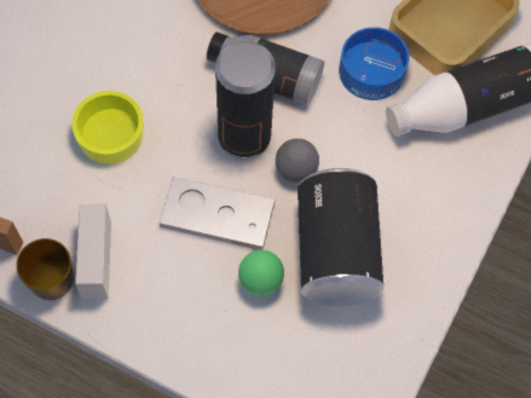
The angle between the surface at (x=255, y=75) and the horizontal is 0 deg.
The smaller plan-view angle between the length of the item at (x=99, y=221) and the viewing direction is 4 deg.
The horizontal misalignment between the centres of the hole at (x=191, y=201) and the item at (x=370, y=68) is 235 millimetres.
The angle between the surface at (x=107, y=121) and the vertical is 90 deg.
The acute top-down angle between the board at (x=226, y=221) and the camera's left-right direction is 13 deg.
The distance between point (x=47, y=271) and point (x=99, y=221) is 74 millimetres.
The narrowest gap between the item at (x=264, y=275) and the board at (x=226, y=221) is 11 millimetres.
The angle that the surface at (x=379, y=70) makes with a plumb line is 90 deg.
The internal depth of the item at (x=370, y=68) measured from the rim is 23 millimetres.
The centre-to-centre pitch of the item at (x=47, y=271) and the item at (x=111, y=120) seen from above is 162 millimetres.
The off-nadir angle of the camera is 25 deg.
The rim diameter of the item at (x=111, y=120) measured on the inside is 60 millimetres.
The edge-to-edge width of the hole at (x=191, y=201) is 26 millimetres.
